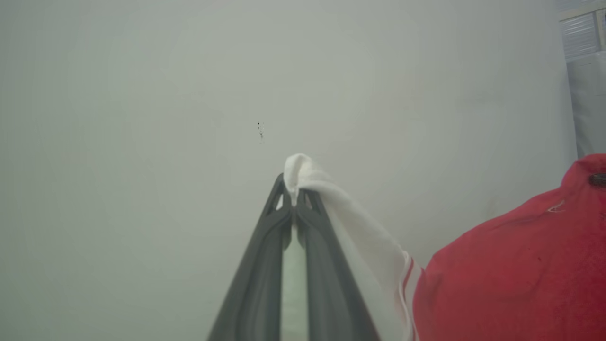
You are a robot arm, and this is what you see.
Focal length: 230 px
Which is the more distant of the spot at pixel (475,35) and the spot at pixel (73,101)?

the spot at pixel (475,35)

How far off is the spot at pixel (109,59) from whoever took this picture?

~467 mm

Would the spot at pixel (100,141) be more than 300 mm from the camera in this shot? Write 1 for yes and 0 for no.

1

Checking: how far is the spot at pixel (199,52) from my camera right now?

~498 mm

